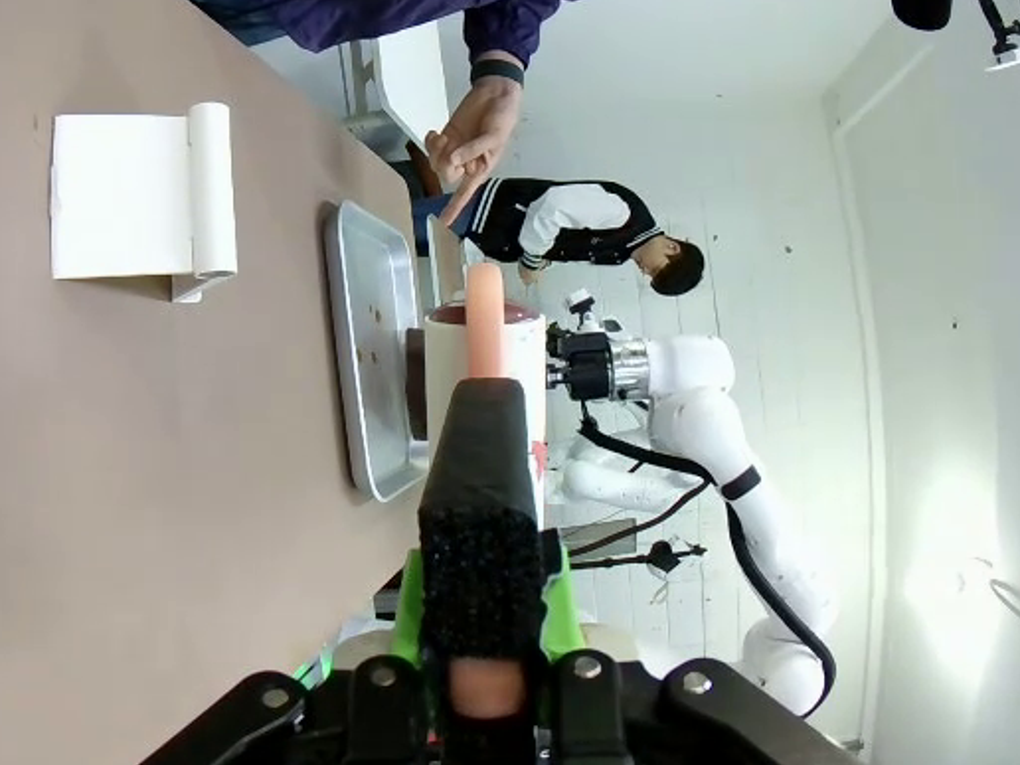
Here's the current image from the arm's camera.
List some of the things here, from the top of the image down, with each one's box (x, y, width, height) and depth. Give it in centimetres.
1. white notebook: [51, 103, 186, 199], 40.0 cm
2. metal tray: [326, 202, 103, 300], 96.8 cm

